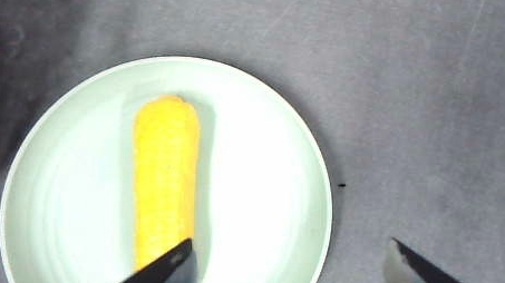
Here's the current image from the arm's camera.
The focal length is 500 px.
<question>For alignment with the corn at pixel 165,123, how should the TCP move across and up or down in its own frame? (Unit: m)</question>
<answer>Left by 0.077 metres / down by 0.021 metres</answer>
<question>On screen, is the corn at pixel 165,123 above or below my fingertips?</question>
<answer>Above</answer>
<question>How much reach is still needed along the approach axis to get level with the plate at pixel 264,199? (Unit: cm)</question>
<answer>Around 18.7 centimetres</answer>
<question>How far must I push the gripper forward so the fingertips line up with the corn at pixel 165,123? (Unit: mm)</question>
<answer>Around 178 millimetres</answer>
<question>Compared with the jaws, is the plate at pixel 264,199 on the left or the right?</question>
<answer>Left</answer>
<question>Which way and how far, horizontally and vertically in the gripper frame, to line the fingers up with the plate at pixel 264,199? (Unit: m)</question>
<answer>Left by 0.018 metres / down by 0.078 metres</answer>
